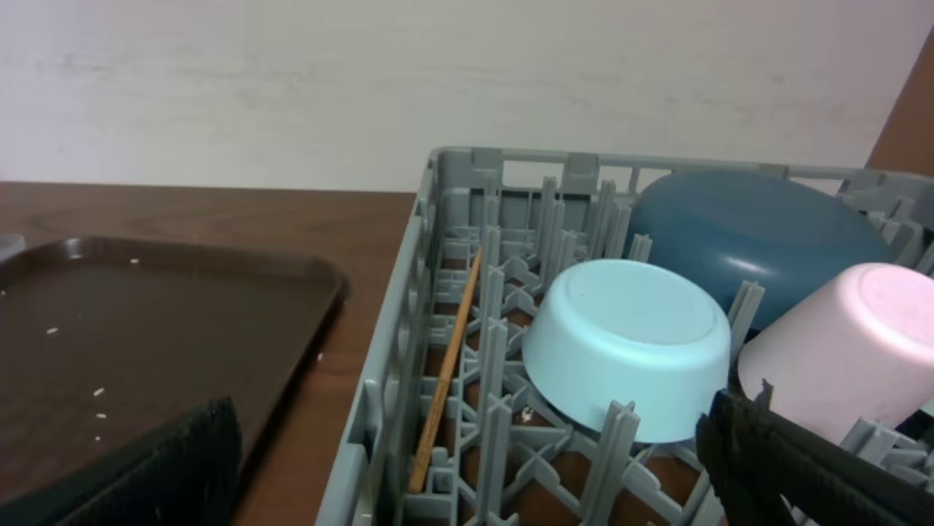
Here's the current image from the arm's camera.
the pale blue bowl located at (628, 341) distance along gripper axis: 13.2 centimeters.
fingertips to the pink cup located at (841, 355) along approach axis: 11.2 centimeters.
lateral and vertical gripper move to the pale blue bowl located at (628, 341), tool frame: 8.4 centimeters right, 6.6 centimeters down.
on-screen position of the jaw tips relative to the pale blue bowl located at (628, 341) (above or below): Below.
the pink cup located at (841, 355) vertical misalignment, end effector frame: 6.1 centimeters down.
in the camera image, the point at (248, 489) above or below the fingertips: Below.
